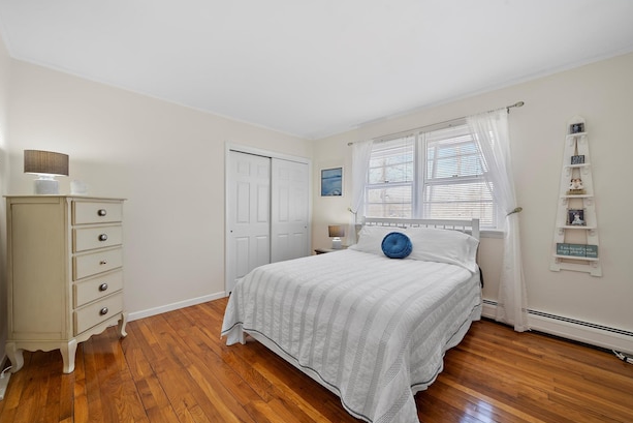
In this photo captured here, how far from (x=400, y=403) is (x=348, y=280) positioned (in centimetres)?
77

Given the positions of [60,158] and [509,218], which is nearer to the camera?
[60,158]

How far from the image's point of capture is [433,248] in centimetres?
259

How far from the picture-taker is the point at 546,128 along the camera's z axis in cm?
242

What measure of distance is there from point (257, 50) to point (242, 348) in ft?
8.15

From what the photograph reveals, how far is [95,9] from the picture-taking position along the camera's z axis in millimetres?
1634

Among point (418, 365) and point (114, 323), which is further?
point (114, 323)

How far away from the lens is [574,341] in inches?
88.6

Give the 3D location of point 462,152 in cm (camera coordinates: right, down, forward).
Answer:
(170, -69, 293)

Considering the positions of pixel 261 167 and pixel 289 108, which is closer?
pixel 289 108

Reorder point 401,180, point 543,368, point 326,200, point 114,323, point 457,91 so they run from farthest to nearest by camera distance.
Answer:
point 326,200 → point 401,180 → point 457,91 → point 114,323 → point 543,368

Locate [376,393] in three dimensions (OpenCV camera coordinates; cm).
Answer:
(30, 91, 126)

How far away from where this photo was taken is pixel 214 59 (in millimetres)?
2168

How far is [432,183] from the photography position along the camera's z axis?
3160 mm

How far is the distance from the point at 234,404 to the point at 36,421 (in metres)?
1.05

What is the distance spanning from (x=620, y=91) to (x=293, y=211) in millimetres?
3807

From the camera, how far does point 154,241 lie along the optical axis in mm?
2806

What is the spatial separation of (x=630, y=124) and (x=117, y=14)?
3957 mm

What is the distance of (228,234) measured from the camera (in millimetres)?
3471

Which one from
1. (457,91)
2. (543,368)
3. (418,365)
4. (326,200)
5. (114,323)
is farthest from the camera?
(326,200)

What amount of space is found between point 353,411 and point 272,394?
1.85ft

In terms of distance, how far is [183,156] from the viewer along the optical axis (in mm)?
3031

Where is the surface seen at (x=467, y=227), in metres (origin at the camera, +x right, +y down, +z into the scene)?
(1.71, 0.18, 2.86)
